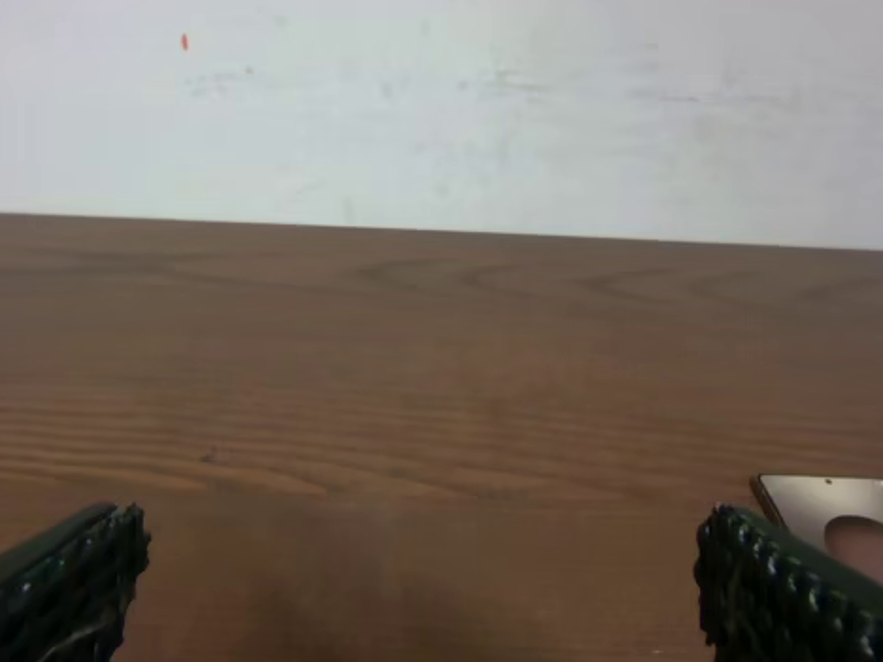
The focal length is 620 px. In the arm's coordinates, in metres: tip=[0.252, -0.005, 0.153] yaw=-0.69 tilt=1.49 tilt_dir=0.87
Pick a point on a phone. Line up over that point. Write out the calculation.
Phone: at (872, 529)
Where the gripper would land: below the image
Offset right in the image ≈ 0.243 m
Offset up in the image ≈ 0.151 m
Image right, in the arm's axes = (cos(yaw), sin(yaw)) = (cos(-0.69), sin(-0.69)) = (0.771, -0.637)
Image up, in the arm's axes = (-sin(yaw), cos(yaw)) = (0.637, 0.771)
Move = offset right * image right + offset up * image up = 0.243 * (0.771, -0.637) + 0.151 * (0.637, 0.771) = (0.284, -0.038) m
Target = tip + move = (0.252, -0.005) + (0.284, -0.038) = (0.536, -0.043) m
Length of the move = sqrt(0.284^2 + (-0.038)^2) = 0.287 m
Lined up before the move (within 0.02 m)? 0.287 >= 0.02, so no
